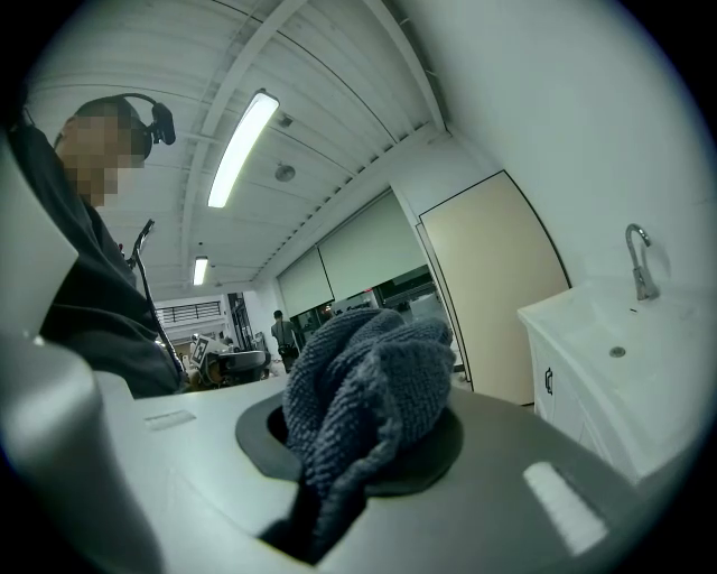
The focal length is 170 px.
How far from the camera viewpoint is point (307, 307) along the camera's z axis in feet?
11.673

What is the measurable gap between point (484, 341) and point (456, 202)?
49.56 inches

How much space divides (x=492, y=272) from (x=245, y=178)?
2.759 m

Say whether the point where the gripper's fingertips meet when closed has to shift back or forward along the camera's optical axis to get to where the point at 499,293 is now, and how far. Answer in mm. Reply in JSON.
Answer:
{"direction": "forward", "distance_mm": 976}

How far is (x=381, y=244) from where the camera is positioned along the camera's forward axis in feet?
8.319

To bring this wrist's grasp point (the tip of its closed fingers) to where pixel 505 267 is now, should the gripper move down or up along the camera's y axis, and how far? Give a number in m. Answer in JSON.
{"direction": "up", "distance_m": 0.181}

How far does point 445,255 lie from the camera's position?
141.0 centimetres

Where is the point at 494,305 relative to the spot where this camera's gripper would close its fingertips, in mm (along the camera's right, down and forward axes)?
(1067, 115, 985)

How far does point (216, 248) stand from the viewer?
2.509m

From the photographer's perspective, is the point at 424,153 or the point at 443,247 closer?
the point at 443,247

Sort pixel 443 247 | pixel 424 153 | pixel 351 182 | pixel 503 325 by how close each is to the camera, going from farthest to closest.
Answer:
1. pixel 351 182
2. pixel 424 153
3. pixel 443 247
4. pixel 503 325

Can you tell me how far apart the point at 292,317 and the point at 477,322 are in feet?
12.333

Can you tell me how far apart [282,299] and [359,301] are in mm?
2165

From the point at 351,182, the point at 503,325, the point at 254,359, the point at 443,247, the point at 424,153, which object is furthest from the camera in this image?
the point at 351,182

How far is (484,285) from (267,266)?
440.3 centimetres

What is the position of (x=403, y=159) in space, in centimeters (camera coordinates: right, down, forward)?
(64.5, -172.9, 200.1)

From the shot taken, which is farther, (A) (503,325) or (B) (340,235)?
(B) (340,235)

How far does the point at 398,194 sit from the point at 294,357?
3.570 metres

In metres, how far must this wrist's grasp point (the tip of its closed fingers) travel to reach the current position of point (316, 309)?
3.549

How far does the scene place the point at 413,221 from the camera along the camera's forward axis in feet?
6.534

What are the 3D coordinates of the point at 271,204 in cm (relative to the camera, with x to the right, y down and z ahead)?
(-131.0, -120.9, 227.7)

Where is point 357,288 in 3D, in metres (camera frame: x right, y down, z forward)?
(0.006, 0.083, 2.828)

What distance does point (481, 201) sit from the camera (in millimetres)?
1226

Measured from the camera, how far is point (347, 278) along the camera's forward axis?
2930 mm

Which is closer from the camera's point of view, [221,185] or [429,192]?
[221,185]

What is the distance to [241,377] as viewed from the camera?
0.746 feet

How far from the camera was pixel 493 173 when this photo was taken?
125.6 cm
